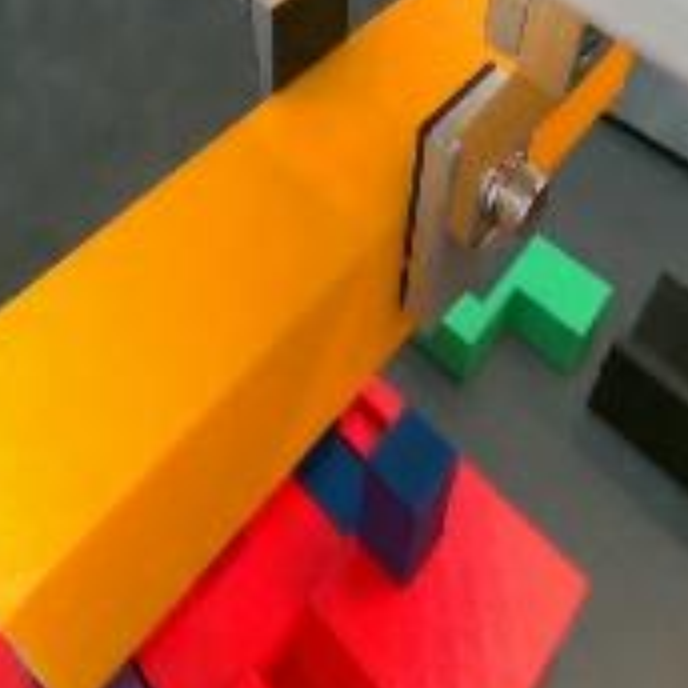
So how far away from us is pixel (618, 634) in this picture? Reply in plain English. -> The camera is 346 millimetres from pixel (618, 634).
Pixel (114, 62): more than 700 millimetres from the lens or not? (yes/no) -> no
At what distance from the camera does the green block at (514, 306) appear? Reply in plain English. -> 442 millimetres.
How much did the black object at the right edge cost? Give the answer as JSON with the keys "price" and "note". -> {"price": null, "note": "The photo can't show what it cost."}
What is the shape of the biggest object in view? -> A long rectangular bar
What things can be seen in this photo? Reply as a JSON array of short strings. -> ["long orange block", "metal gripper fingers", "green block", "red blocks", "dark blue block", "black block", "grey surface"]
